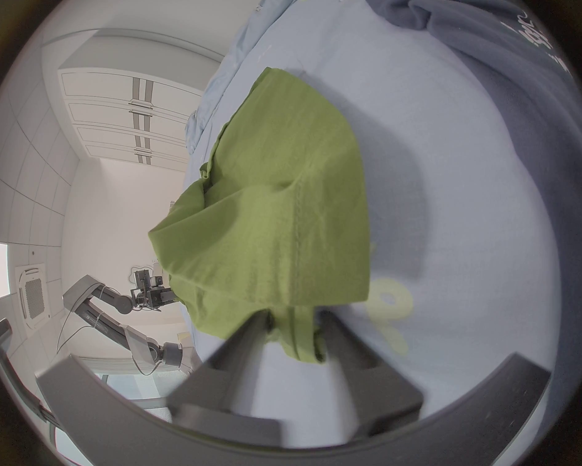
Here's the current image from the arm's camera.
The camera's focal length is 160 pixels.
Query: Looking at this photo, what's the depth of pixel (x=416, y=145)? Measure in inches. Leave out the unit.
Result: 2.0
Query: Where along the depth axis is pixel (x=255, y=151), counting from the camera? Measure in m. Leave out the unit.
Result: 0.128
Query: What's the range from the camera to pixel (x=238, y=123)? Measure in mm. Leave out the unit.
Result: 146
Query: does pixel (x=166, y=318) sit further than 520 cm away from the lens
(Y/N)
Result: N
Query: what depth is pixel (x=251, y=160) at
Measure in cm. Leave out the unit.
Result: 13.1
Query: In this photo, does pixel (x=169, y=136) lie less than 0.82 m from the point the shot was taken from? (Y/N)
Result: N
